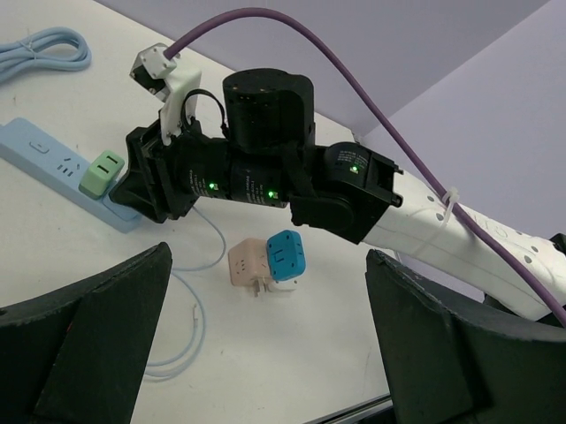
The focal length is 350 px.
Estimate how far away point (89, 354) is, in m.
0.087
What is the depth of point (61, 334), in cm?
7.6
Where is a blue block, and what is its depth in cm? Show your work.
Location: (286, 253)
Edges: (280, 232), (290, 278)
Size in pixels = √((290 − 280)² + (278 − 232)²) = 47 px
True size ≈ 6.5 cm
Depth = focal length × true size ÷ size in pixels = 350 × 6.5 ÷ 47 = 48.4 cm
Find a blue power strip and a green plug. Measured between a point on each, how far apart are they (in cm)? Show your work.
Blue power strip: pixel (30, 149), depth ≈ 38.0 cm
Green plug: pixel (107, 165), depth ≈ 38.3 cm
Gap in the image plane ≈ 8.6 cm
Depth gap = 38.3 − 38.0 = 0.3 cm
Distance = √(gap in the image plane² + depth gap²) = √(8.6² + 0.3²) = 8.6 cm
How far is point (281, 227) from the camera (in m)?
0.642
